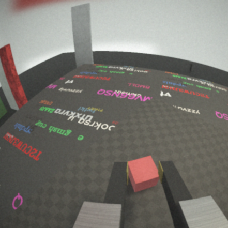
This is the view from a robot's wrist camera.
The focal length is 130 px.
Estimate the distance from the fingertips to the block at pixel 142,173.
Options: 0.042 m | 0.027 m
0.027 m
